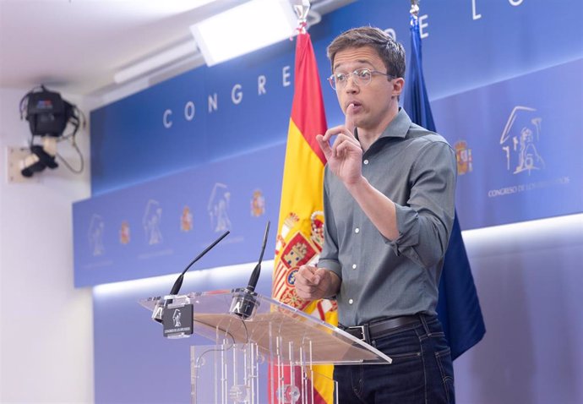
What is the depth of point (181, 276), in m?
4.531
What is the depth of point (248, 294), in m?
4.380
